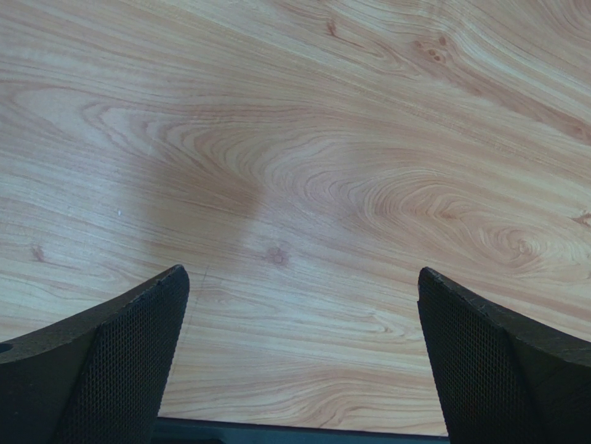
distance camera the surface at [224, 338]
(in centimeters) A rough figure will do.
Its depth is about 25 centimeters.
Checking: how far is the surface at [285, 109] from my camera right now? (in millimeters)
It's 239 millimeters away.
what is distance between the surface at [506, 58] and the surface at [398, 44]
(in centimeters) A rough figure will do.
About 9 centimeters apart.
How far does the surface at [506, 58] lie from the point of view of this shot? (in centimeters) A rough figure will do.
Approximately 28 centimeters.
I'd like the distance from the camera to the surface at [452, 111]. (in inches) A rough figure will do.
That's 11 inches.
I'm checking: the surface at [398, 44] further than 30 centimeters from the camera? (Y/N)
N.
